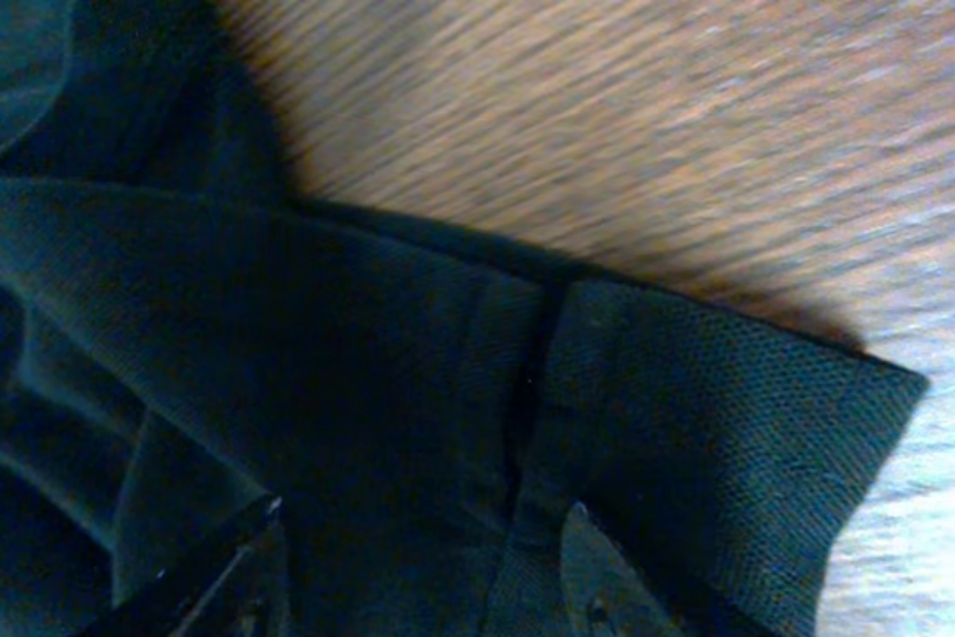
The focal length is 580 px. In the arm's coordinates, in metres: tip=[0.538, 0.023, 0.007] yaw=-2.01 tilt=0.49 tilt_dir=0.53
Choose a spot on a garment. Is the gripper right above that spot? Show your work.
Garment: at (559, 450)
Where the gripper would land: (437, 513)
Offset right in the picture ≈ 0.021 m
Offset up in the picture ≈ 0.015 m
Picture right, in the arm's axes = (cos(yaw), sin(yaw)) = (cos(-2.01), sin(-2.01)) = (-0.425, -0.905)
Picture up, in the arm's axes = (-sin(yaw), cos(yaw)) = (0.905, -0.425)
Move = offset right · picture right + offset up · picture up = 0.021 · (-0.425, -0.905) + 0.015 · (0.905, -0.425) = (0.005, -0.025) m
Target = tip + move = (0.538, 0.023) + (0.005, -0.025) = (0.543, -0.002) m
Length of the move = √(0.005² + (-0.025)²) = 0.025 m
Lined up (within 0.02 m)? 0.025 ≥ 0.02, so no
